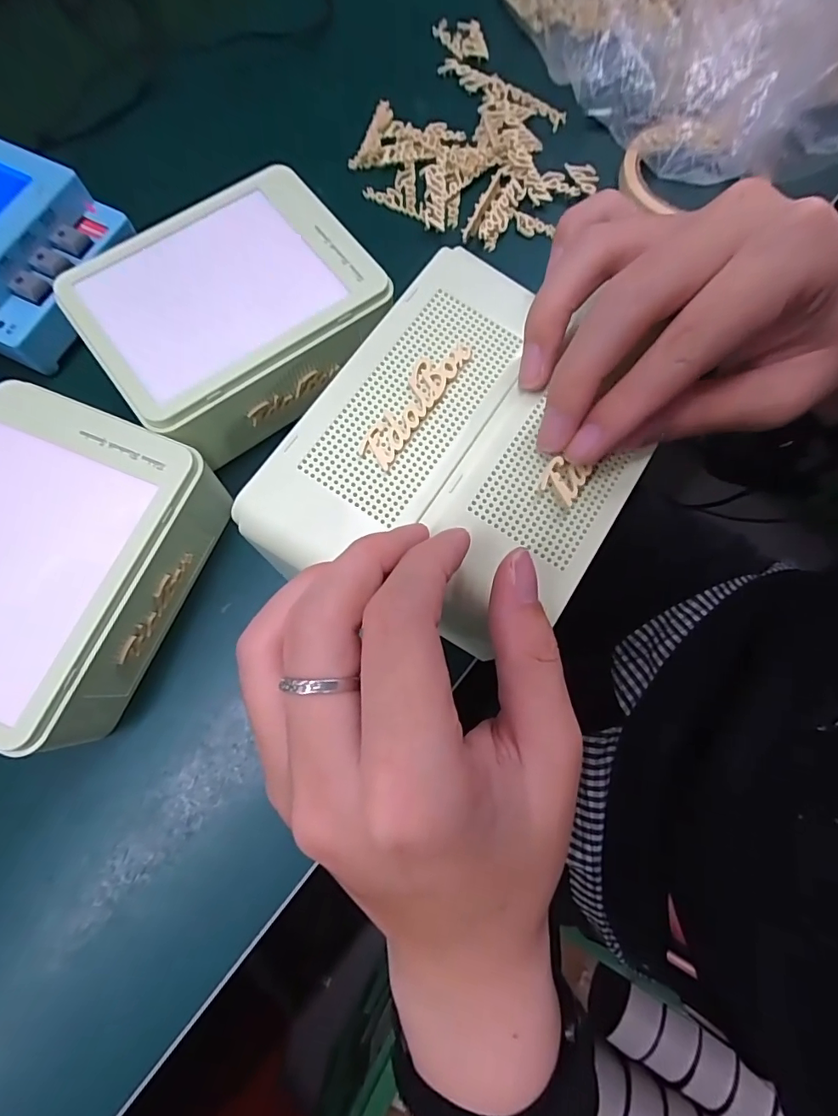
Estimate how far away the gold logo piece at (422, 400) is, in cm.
16.8
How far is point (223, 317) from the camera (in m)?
0.23
